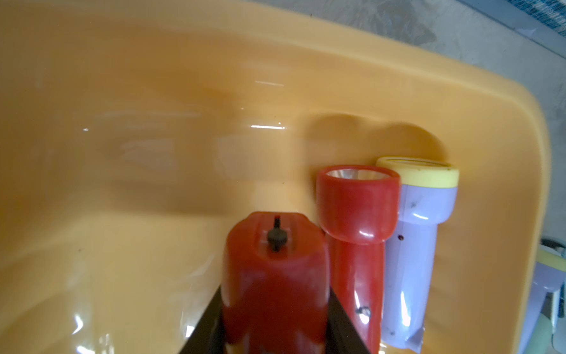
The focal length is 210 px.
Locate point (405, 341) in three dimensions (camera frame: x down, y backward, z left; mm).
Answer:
(102, -146, -82)

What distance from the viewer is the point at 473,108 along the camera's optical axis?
0.319 ft

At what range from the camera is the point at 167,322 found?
0.116 m

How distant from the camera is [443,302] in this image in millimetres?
153

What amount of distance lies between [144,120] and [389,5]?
0.528 ft

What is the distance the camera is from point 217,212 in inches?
4.56

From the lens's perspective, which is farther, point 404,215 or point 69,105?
point 404,215

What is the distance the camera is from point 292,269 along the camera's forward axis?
2.34 inches

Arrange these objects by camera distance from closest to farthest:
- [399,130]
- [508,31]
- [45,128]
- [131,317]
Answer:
[45,128] → [131,317] → [399,130] → [508,31]

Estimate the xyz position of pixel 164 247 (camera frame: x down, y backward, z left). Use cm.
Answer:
(3.4, -10.9, 6.1)

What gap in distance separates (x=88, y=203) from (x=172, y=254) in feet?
0.141

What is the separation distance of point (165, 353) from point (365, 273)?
4.59 inches

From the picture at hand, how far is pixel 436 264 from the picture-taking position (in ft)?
0.508

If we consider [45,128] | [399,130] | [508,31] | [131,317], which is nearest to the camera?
[45,128]

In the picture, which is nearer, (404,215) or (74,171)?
(74,171)

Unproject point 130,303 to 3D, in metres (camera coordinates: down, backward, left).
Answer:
(0.059, -0.107, 0.077)

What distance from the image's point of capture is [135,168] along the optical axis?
0.325ft

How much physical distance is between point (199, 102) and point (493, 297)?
0.196m

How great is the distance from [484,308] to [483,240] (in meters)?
0.039

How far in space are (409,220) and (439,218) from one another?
0.054 ft

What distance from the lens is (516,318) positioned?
0.122 metres

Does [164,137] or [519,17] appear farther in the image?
[519,17]

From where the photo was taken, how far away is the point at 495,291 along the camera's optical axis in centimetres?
12.9
